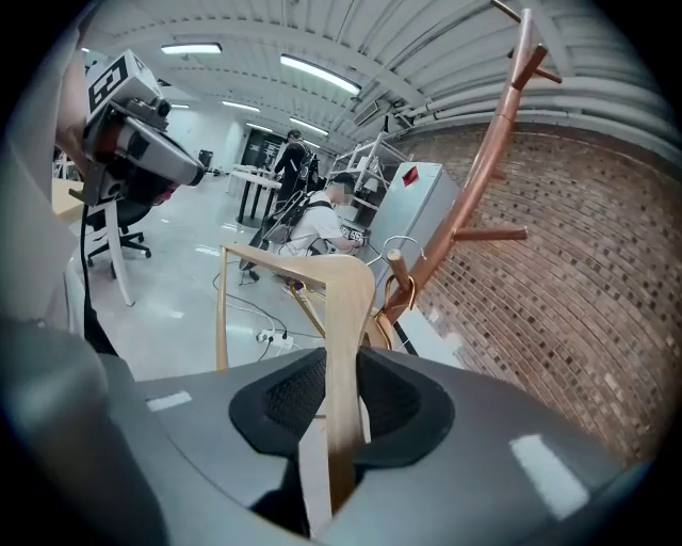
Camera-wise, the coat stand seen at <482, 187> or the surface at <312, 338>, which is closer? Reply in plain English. Out of the coat stand seen at <482, 187> and the surface at <312, 338>, closest to the camera is the coat stand seen at <482, 187>.
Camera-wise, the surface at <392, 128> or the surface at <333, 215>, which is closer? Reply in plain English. Out of the surface at <392, 128> and the surface at <333, 215>, closest to the camera is the surface at <333, 215>.
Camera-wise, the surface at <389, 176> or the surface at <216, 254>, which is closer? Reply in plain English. Out of the surface at <389, 176> and the surface at <216, 254>, closest to the camera is the surface at <216, 254>.
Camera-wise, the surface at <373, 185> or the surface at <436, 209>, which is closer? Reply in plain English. Out of the surface at <373, 185> and the surface at <436, 209>, closest to the camera is the surface at <436, 209>.
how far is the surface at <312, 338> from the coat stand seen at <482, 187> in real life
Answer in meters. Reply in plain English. As the crow flies, the coat stand seen at <482, 187> to the surface at <312, 338> is 1.24 m.
